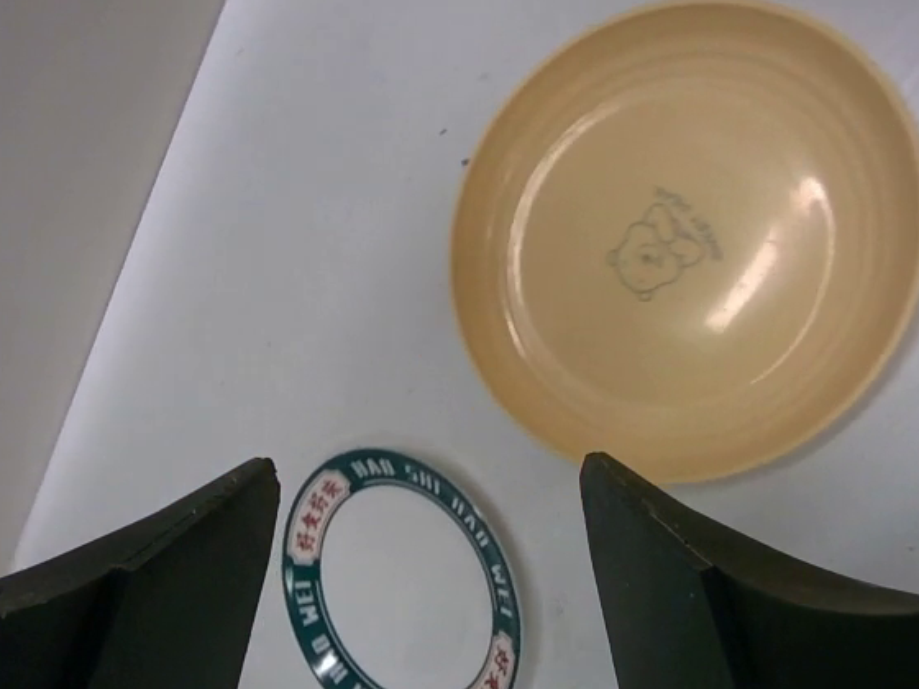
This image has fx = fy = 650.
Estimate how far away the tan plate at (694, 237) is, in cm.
26.1
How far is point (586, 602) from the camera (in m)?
0.32
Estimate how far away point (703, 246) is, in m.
0.26
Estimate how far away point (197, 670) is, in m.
0.10
